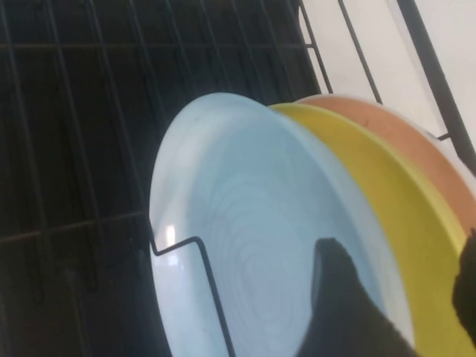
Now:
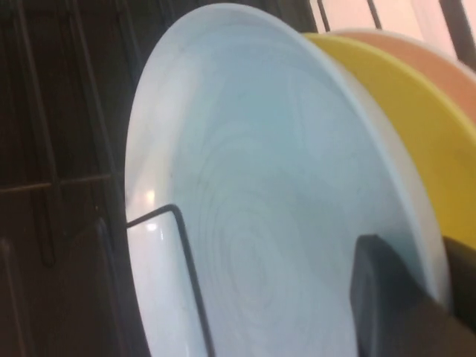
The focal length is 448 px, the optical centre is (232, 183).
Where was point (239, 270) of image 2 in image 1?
[258, 288]
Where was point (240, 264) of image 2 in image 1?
[258, 283]
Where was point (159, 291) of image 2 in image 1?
[190, 308]
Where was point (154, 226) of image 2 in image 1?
[184, 252]
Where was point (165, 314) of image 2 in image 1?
[195, 328]
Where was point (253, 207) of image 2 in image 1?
[268, 235]
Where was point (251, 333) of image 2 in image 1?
[269, 342]
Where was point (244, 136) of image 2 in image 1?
[257, 177]
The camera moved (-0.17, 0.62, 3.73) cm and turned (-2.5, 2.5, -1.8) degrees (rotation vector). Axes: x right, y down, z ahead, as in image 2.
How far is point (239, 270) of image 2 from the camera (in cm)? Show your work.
In image 1: (258, 288)
Lens distortion: small
Without the rotation = (258, 288) rotated by (2.5, -2.5, 1.8) degrees = (235, 268)
Parallax in x = 235 - 239 = -4 px, too small to triangulate
Depth by eye ~ 19.0 cm
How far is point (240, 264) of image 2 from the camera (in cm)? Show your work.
In image 1: (258, 283)
Lens distortion: small
Without the rotation = (258, 283) rotated by (2.5, -2.5, 1.8) degrees = (235, 263)
Parallax in x = 235 - 240 = -5 px, too small to triangulate
Depth by eye ~ 18.9 cm
